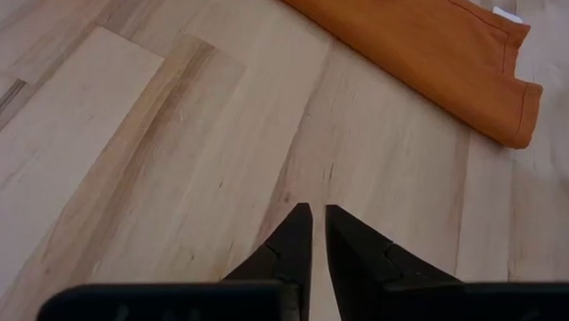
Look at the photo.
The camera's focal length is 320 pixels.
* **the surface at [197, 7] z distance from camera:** 0.22 meters
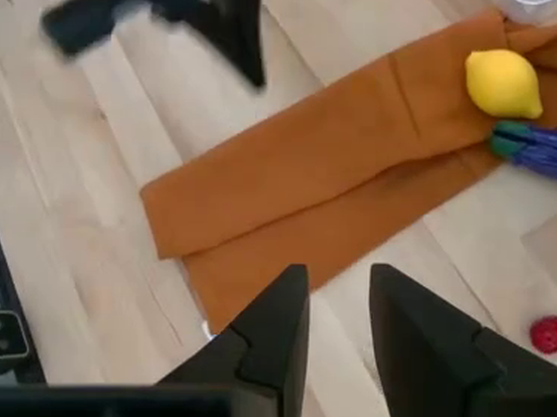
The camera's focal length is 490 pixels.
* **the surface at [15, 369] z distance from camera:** 0.42 meters
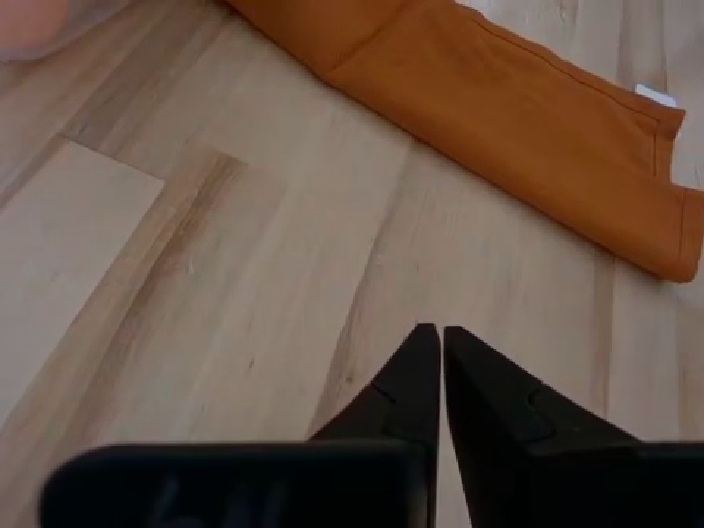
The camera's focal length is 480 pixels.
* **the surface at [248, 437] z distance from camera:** 0.18 meters
